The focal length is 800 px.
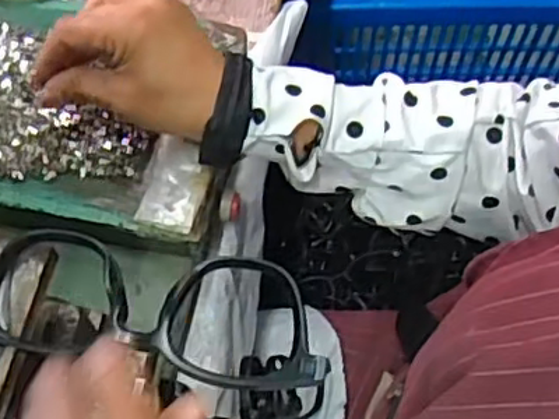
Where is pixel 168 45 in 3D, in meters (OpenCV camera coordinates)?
(-0.059, -0.087, 0.421)

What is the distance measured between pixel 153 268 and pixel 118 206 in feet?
0.140

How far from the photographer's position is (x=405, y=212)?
0.465 m

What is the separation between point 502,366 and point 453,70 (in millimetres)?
951

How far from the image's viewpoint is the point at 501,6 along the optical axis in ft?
3.393

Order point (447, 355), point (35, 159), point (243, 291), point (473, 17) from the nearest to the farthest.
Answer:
1. point (447, 355)
2. point (35, 159)
3. point (243, 291)
4. point (473, 17)

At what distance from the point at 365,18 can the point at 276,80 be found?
0.646 meters

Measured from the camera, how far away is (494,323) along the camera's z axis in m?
0.313

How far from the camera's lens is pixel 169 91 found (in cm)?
42.3

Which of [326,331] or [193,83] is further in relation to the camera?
[326,331]

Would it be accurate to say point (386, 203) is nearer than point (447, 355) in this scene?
No

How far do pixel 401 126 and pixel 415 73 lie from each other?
78.0 centimetres

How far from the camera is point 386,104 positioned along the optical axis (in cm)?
44.7

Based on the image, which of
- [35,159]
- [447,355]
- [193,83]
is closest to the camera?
[447,355]

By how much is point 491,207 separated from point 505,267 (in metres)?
0.115

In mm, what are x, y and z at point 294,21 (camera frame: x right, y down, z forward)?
(11, -143, 606)

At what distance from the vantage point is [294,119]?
1.410 feet

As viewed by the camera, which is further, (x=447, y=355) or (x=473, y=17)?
(x=473, y=17)

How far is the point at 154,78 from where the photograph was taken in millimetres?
419

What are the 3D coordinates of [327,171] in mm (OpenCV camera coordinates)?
(28, -22, 458)

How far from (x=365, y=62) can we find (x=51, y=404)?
94.9 cm

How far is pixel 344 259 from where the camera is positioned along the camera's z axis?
0.931 m

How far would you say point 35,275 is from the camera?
12.43 inches
